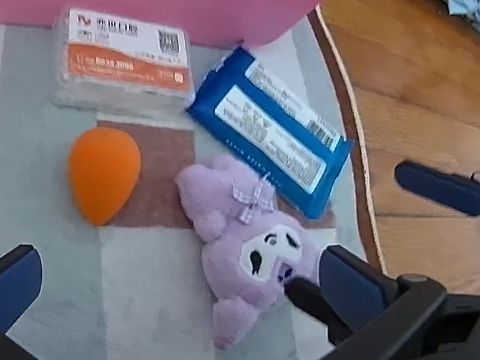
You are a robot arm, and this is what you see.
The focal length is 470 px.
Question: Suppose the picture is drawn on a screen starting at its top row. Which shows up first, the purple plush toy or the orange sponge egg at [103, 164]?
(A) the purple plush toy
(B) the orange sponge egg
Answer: (B)

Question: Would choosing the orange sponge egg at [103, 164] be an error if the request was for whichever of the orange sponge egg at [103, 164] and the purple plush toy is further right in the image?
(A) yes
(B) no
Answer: (A)

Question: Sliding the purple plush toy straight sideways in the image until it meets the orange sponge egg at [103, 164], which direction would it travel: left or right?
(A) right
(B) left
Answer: (B)

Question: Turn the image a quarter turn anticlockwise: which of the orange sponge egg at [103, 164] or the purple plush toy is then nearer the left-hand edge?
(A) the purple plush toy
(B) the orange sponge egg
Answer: (B)

